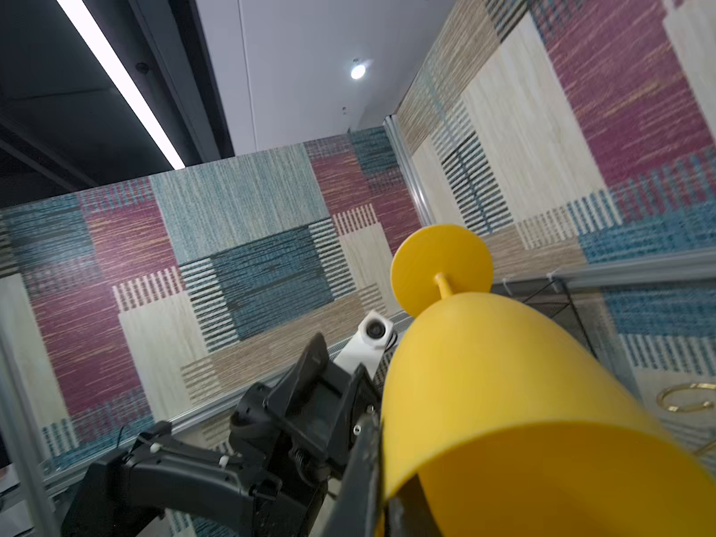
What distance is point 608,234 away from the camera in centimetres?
48.7

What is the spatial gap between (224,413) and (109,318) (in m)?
0.32

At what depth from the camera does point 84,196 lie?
730 millimetres

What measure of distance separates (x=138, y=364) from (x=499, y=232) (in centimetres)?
88.0

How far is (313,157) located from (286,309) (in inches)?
16.37

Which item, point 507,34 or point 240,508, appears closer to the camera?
point 240,508

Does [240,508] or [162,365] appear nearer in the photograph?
[240,508]

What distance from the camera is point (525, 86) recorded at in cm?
52.1

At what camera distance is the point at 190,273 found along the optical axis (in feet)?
2.52

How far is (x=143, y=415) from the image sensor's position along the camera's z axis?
0.71m

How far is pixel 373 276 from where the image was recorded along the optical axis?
0.89 meters

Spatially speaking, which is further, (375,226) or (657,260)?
(375,226)

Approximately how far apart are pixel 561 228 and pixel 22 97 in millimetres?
3779

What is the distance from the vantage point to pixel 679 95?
0.35 meters

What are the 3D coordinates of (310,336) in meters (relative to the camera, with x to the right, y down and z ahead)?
(-0.124, 0.170, 0.827)

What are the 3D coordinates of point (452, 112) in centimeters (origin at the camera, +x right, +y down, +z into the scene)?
(23.0, -35.2, 70.9)

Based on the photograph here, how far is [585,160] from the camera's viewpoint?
477 mm
